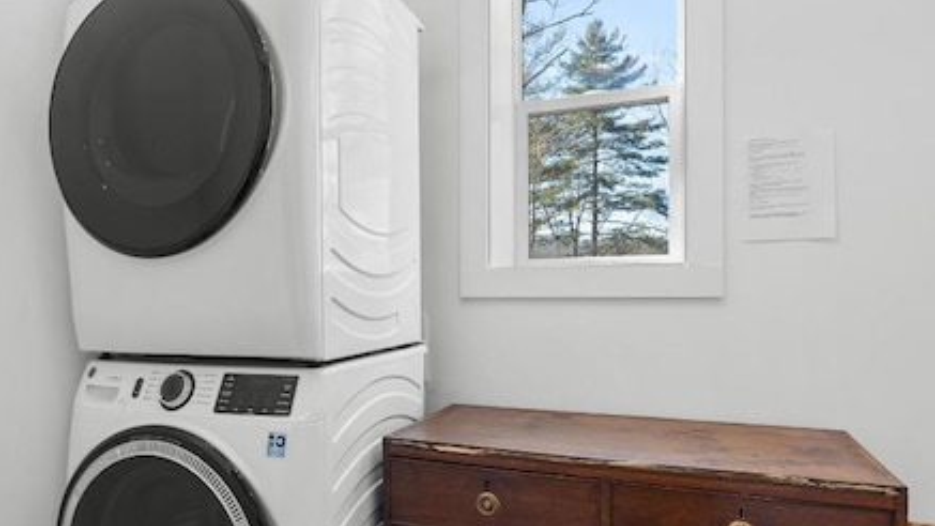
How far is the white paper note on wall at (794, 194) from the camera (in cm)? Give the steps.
Edges: (789, 133), (789, 241)
Actual size ~ 27.7 cm
Apparent size = 241 - 133 = 108 px
Focal length ~ 660 px
Depth = focal length * actual size / apparent size = 660 * 27.7 / 108 = 169.3 cm
